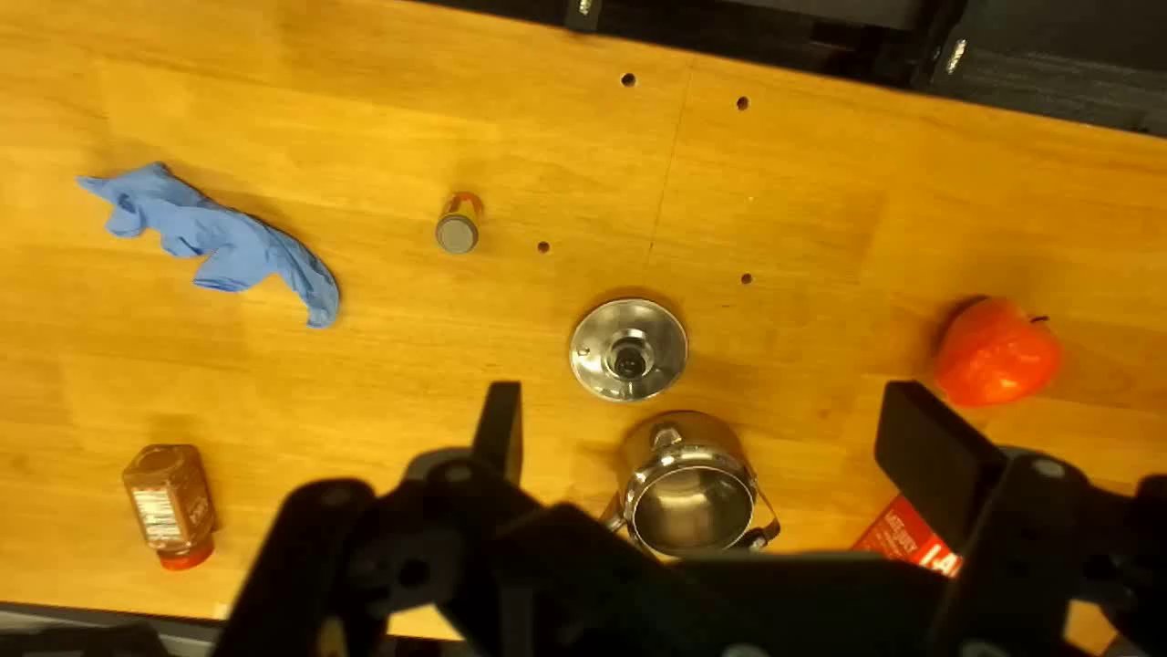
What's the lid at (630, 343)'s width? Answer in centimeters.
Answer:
roughly 9.3 centimeters
